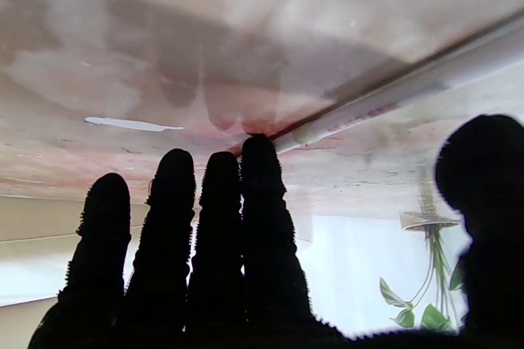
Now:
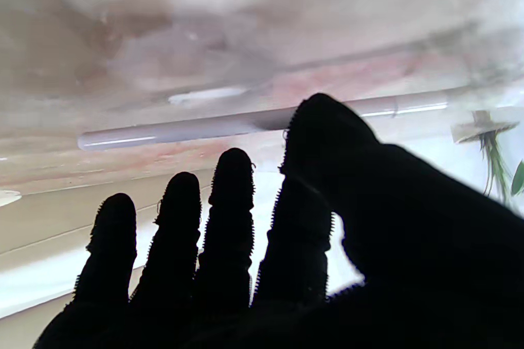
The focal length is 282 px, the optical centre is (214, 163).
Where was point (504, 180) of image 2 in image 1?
[443, 273]
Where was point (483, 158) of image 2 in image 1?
[426, 248]
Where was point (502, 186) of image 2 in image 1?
[441, 279]
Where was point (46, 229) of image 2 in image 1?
out of view
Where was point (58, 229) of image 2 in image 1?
out of view
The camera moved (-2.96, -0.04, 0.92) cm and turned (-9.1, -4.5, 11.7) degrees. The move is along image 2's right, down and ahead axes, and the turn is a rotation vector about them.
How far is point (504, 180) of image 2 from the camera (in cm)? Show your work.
In image 1: (443, 273)
Lens distortion: too large to triangulate
Depth by eye ≈ 60.2 cm
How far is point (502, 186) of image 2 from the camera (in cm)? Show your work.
In image 1: (441, 279)
Lens distortion: too large to triangulate
Depth by eye ≈ 59.4 cm
